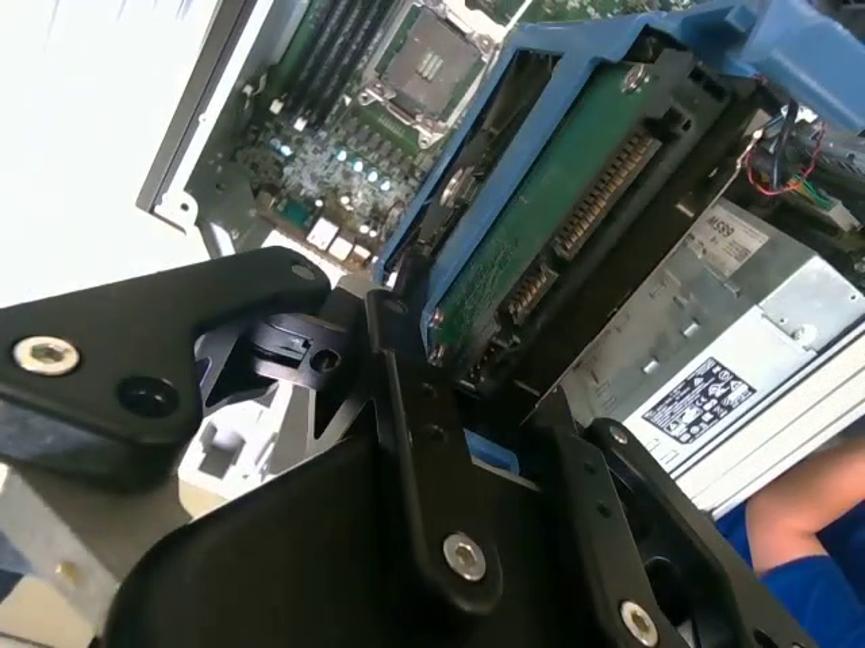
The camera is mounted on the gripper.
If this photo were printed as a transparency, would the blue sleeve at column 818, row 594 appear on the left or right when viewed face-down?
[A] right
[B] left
B
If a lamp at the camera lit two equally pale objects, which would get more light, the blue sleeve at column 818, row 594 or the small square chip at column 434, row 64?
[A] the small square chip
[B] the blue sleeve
A
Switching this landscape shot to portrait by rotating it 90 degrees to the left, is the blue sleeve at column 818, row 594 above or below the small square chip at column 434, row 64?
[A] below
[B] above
B
